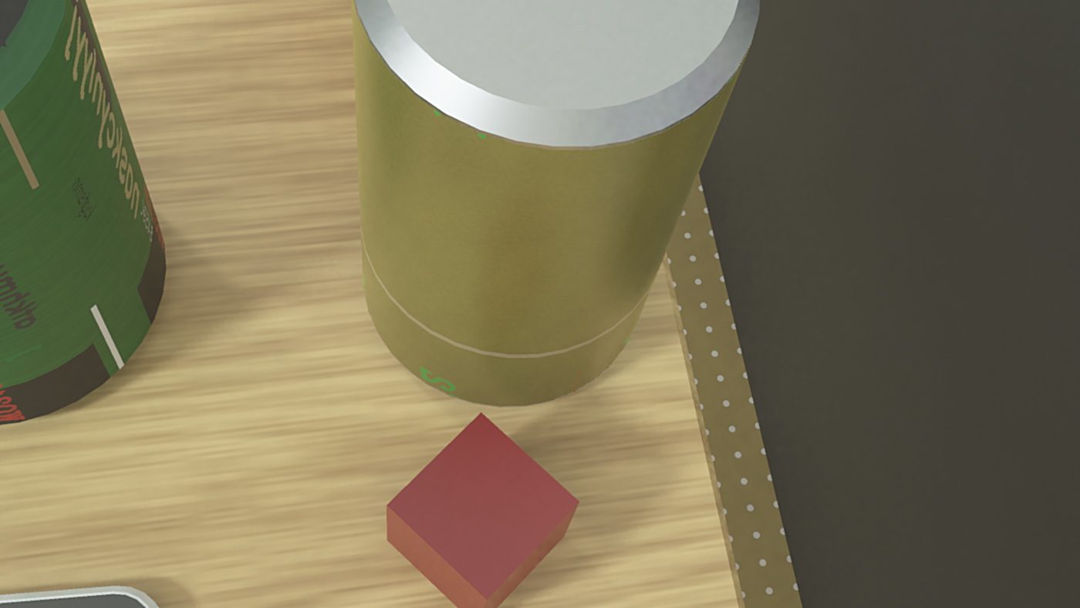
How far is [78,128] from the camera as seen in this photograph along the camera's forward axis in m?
0.233

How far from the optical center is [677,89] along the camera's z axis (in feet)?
0.683

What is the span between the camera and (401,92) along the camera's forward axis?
0.693 ft

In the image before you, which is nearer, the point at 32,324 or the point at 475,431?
the point at 32,324

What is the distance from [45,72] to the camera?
21.4 cm

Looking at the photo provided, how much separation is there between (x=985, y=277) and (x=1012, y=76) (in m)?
0.122

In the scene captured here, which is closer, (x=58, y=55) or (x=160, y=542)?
(x=58, y=55)

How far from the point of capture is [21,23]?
0.210 metres

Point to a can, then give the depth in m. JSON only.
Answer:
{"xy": [528, 176], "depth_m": 0.214}

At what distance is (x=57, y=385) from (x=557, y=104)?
140mm

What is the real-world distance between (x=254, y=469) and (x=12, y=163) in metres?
0.104

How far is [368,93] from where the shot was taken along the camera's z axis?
0.743 ft

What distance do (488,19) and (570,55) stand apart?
1.4 centimetres

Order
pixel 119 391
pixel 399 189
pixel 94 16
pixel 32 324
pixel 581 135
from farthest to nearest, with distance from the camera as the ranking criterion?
pixel 94 16
pixel 119 391
pixel 32 324
pixel 399 189
pixel 581 135

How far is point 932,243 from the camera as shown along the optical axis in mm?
873

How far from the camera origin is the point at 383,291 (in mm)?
287

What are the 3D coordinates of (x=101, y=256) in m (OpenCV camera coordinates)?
(-0.084, -0.009, 0.264)

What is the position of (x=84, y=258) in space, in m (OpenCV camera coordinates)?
(-0.086, -0.009, 0.258)
